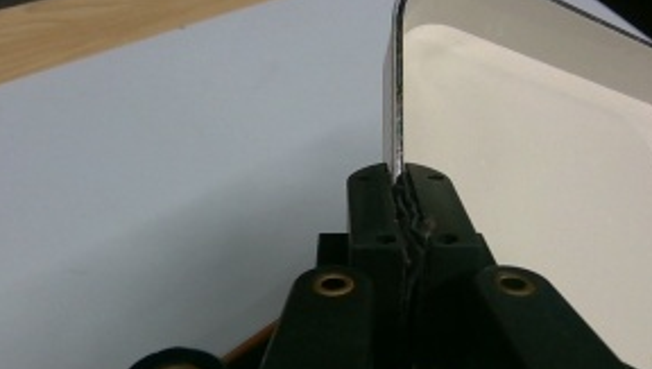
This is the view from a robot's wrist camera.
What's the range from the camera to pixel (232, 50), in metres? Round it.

It's 0.37 m away.

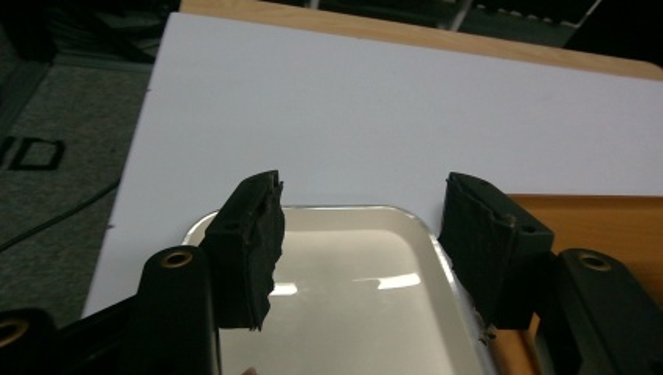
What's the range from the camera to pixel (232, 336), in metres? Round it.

It's 0.17 m away.

